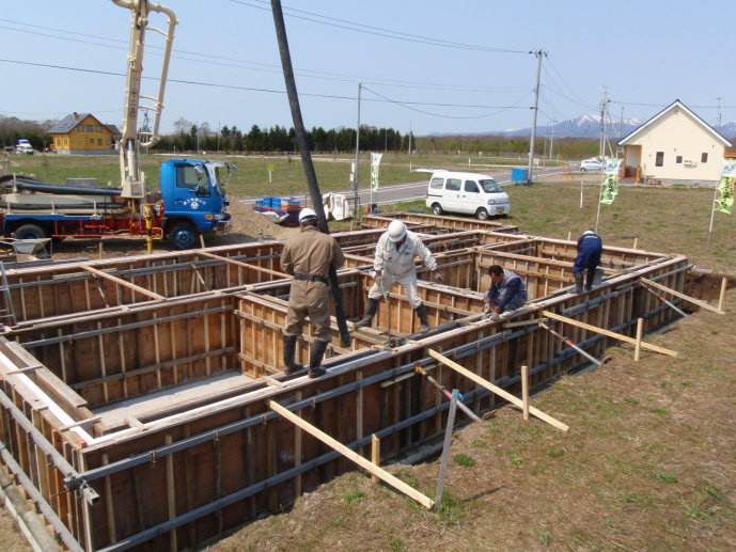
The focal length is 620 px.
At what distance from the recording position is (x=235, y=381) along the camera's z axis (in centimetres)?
959

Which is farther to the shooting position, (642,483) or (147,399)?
(147,399)

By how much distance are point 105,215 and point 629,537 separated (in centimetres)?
1591

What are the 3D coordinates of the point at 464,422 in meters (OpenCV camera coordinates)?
(1.18, 1.80, 7.62)

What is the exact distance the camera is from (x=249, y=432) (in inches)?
228

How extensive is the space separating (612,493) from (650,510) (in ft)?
1.20

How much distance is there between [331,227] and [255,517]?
60.5 feet

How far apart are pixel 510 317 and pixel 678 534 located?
371 centimetres

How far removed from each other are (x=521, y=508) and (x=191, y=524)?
295cm

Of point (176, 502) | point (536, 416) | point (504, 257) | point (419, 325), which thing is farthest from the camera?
point (504, 257)

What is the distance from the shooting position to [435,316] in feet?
33.8

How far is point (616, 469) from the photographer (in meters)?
6.31

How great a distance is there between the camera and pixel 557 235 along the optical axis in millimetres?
23053

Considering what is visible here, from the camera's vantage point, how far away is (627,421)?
294 inches

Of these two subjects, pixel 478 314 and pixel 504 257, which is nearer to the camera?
pixel 478 314

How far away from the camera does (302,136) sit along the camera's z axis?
7.39 meters

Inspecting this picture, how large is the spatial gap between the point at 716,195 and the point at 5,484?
63.7 ft

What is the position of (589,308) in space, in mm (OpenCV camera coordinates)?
(3655, 530, 10238)

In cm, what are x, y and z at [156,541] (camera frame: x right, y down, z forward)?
(-181, 227, 529)

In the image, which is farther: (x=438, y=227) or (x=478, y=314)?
(x=438, y=227)

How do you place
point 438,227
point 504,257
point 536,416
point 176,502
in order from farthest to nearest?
point 438,227, point 504,257, point 536,416, point 176,502

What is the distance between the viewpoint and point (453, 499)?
559 centimetres

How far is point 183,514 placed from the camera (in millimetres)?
5471
